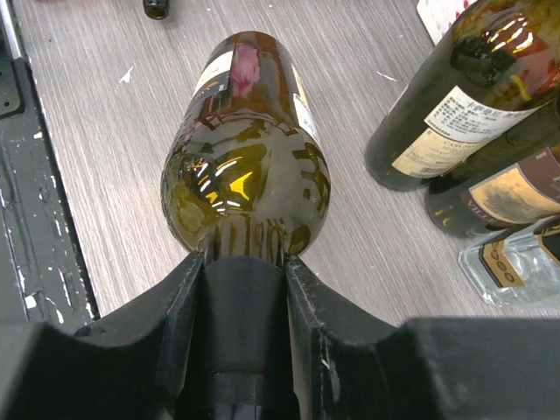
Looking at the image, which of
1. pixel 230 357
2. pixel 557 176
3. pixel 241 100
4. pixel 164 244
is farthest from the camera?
pixel 164 244

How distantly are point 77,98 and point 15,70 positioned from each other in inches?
3.23

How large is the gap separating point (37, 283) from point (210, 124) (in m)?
0.312

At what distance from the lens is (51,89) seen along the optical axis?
0.408 m

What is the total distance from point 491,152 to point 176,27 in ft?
1.170

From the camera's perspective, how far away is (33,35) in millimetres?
423

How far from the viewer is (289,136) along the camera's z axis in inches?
6.17

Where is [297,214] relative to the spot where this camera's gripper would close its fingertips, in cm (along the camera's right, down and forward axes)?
(2.2, -1.8, 0.1)

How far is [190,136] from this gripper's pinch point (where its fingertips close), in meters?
0.057

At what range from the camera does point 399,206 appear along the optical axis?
1.319ft

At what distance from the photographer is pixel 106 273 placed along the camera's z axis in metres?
0.366

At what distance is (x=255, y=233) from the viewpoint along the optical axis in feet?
0.422

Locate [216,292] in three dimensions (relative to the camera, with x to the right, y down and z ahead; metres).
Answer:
(-0.019, 0.024, 0.109)

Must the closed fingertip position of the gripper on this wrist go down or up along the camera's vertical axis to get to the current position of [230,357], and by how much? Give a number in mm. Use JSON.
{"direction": "down", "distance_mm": 17}

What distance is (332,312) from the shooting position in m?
0.088

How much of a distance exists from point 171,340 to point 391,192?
0.353 m

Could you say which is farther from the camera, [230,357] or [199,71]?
[199,71]

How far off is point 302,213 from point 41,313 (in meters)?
0.331

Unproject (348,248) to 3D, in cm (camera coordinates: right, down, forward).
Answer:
(6.8, 3.8, 38.8)

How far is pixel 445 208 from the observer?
0.363 m

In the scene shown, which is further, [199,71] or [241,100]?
[199,71]

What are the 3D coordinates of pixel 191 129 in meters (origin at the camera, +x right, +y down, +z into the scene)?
(-0.039, -0.035, 0.163)

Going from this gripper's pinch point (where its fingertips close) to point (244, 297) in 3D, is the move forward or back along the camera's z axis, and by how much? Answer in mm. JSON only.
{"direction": "back", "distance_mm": 42}

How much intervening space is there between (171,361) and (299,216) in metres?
0.080

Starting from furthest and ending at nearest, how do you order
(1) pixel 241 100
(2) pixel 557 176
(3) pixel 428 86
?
(3) pixel 428 86
(2) pixel 557 176
(1) pixel 241 100

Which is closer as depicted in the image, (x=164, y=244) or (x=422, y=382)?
(x=422, y=382)

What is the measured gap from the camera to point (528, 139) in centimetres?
25.3
